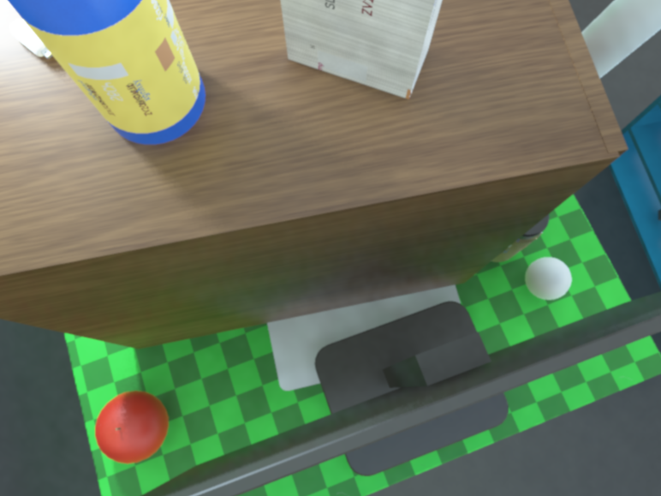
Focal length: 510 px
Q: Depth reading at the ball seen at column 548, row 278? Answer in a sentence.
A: In camera coordinates, the ball seen at column 548, row 278 has a depth of 65.2cm.
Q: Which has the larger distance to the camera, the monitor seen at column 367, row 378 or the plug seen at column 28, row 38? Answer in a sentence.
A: Given the monitor seen at column 367, row 378 and the plug seen at column 28, row 38, the farther one from the lens is the monitor.
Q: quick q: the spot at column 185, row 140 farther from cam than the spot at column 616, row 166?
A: No.
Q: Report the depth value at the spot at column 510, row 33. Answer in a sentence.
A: From where the picture was taken, the spot at column 510, row 33 is about 35.1cm away.
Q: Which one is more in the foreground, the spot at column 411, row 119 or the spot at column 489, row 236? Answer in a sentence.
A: Of the spot at column 411, row 119 and the spot at column 489, row 236, nearest the camera position is the spot at column 411, row 119.
